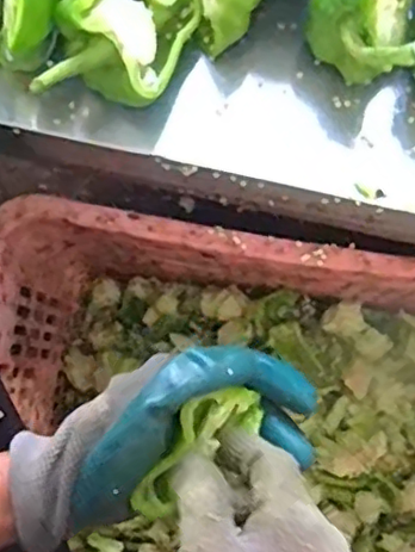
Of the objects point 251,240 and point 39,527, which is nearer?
point 39,527

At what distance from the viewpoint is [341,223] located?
1.631 ft

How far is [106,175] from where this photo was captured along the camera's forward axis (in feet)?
1.68

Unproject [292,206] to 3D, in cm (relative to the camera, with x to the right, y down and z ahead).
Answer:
(5.9, -4.7, 48.9)

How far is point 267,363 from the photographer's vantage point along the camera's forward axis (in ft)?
1.30

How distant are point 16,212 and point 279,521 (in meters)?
0.32

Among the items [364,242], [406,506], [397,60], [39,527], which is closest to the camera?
[39,527]

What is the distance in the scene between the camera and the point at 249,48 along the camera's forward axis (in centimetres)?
51.9

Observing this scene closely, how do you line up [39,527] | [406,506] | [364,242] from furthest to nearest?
[406,506], [364,242], [39,527]

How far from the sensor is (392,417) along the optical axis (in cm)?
66.9

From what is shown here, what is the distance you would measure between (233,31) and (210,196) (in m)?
0.11

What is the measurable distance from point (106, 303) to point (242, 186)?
29.8cm

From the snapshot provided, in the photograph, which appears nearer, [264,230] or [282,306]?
[264,230]

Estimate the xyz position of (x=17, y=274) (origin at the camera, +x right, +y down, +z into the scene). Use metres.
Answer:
(-0.152, 0.000, 0.564)

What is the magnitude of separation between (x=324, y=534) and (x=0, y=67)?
14.67 inches

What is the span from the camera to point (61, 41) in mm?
474

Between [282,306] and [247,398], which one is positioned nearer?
[247,398]

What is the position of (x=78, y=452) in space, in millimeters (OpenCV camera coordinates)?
(-66, 90, 350)

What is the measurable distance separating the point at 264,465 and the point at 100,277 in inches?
16.84

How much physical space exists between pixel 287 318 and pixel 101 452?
35.4 centimetres

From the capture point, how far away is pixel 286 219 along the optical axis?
50.7 centimetres

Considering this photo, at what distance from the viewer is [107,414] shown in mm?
355

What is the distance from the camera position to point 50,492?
1.131ft
